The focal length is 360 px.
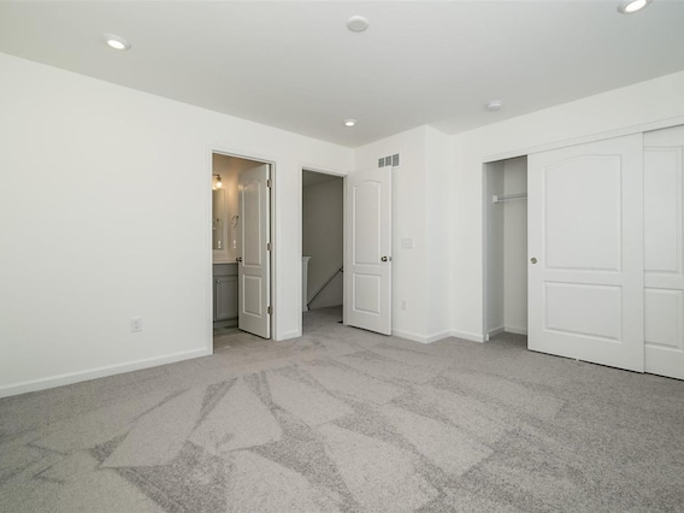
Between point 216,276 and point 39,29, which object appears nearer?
point 39,29

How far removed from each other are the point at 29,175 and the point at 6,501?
2.27 metres

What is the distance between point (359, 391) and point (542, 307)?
2279 mm

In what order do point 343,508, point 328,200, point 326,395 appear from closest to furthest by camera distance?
point 343,508
point 326,395
point 328,200

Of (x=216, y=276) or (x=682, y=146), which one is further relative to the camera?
(x=216, y=276)

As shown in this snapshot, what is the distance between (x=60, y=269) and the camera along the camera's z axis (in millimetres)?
2915

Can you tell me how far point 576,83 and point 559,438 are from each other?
9.40 ft

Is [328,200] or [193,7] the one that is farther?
[328,200]

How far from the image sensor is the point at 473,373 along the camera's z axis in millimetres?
3087

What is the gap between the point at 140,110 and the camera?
130 inches

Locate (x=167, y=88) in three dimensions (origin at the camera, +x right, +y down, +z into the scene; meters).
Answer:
(-1.55, -1.50, 3.24)

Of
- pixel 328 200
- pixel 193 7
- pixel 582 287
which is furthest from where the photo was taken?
pixel 328 200

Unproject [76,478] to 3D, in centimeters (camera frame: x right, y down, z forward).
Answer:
(-124, 104, 171)

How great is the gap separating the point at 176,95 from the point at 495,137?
339cm

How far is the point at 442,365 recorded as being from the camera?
3.32m

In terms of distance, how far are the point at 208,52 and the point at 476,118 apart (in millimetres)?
2768

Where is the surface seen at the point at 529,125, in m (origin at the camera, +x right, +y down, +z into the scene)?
(2.00, -1.39, 3.77)

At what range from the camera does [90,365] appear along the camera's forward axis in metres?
3.06

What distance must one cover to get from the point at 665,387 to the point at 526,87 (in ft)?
8.90

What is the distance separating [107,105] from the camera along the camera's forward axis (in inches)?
123

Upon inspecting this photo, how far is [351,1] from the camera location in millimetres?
2087

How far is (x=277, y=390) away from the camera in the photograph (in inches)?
108

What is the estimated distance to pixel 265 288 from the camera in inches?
172
